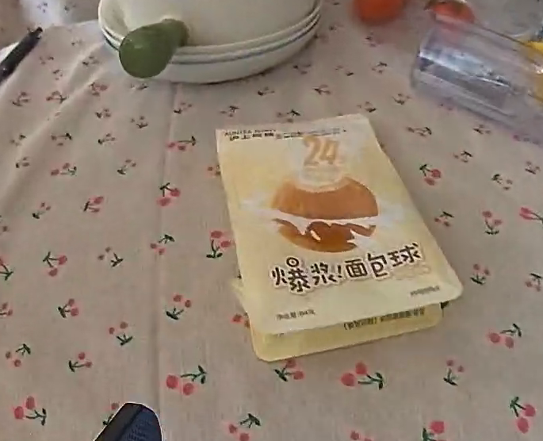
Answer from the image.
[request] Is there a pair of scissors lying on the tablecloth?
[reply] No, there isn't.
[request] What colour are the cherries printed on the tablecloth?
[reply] The printed cherries are pinkish red.
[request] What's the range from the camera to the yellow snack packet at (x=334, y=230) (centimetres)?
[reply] 23.3 cm
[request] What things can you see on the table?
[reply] Stacked white bowls, a green vegetable, yellow packets, a clear plastic container, round red-orange items, a black pen
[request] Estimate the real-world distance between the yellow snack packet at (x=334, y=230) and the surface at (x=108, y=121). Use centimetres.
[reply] 18.5 cm
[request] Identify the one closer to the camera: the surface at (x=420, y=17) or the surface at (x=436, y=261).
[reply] the surface at (x=436, y=261)
